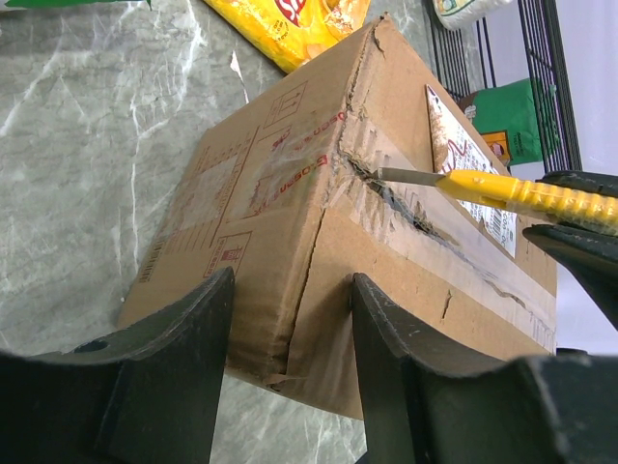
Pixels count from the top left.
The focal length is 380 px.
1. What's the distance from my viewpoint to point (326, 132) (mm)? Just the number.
155
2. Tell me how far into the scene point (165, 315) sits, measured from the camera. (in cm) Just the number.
9.6
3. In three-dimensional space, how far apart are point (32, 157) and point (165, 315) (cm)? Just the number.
21.2
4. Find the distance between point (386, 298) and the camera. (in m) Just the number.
0.113
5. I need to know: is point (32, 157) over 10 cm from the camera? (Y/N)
Y
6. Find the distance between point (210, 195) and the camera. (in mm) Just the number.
223
